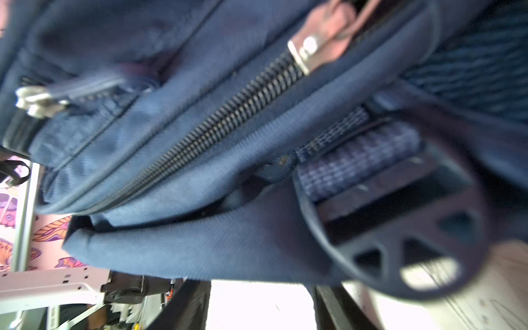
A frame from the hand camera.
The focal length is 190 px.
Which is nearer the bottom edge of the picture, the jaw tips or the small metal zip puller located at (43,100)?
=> the jaw tips
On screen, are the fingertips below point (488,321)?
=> no
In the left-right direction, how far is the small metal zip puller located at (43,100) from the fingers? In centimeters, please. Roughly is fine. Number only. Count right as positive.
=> -7
